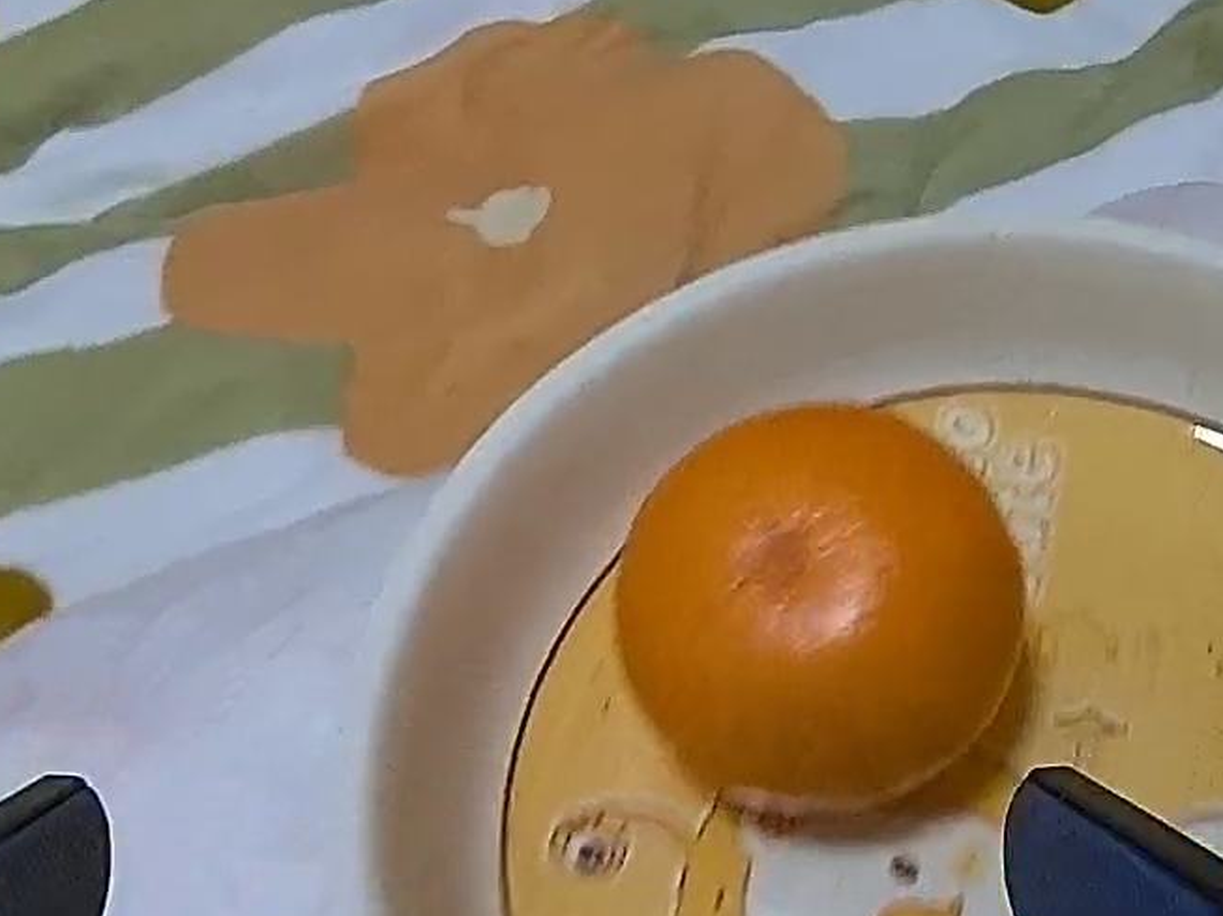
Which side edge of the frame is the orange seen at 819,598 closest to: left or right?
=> right
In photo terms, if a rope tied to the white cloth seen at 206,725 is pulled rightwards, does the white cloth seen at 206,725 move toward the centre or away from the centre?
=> toward the centre
